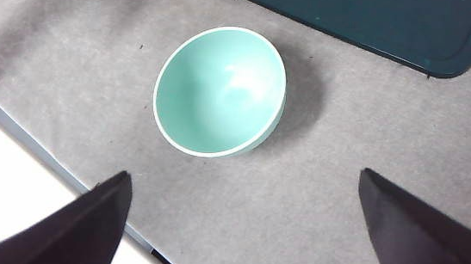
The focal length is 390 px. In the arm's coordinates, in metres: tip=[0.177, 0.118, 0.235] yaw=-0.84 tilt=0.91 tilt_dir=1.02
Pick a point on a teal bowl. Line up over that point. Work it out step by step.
Teal bowl: pixel (220, 91)
Spot straight below the gripper: (338, 249)
Gap right in the picture ~ -0.099 m
Gap up in the picture ~ 0.147 m
Picture right, in the arm's axes = (cos(yaw), sin(yaw)) = (cos(-0.84), sin(-0.84)) = (0.667, -0.745)
Picture up, in the arm's axes = (-sin(yaw), cos(yaw)) = (0.745, 0.667)
Move = gap right * picture right + gap up * picture up = -0.099 * (0.667, -0.745) + 0.147 * (0.745, 0.667) = (0.043, 0.172) m
Goal = tip + move = (0.177, 0.118) + (0.043, 0.172) = (0.220, 0.290) m
Distance to move = sqrt(0.043**2 + 0.172**2) = 0.177 m
Lined up before the move (within 0.02 m)? 0.177 >= 0.02, so no
